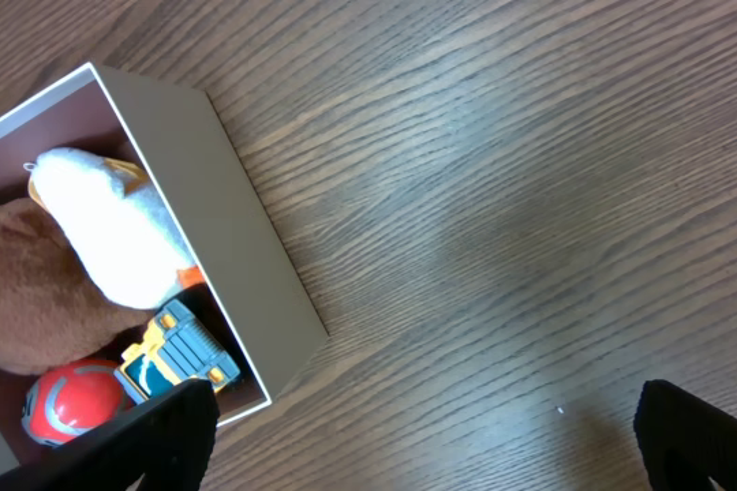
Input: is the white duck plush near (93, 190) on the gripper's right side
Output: No
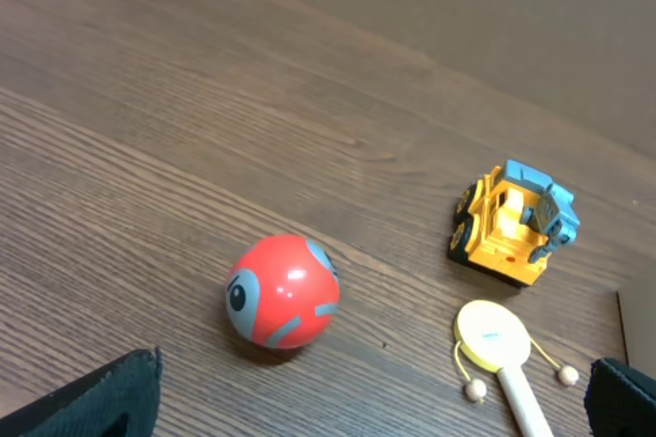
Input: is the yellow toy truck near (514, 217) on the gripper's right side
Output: Yes
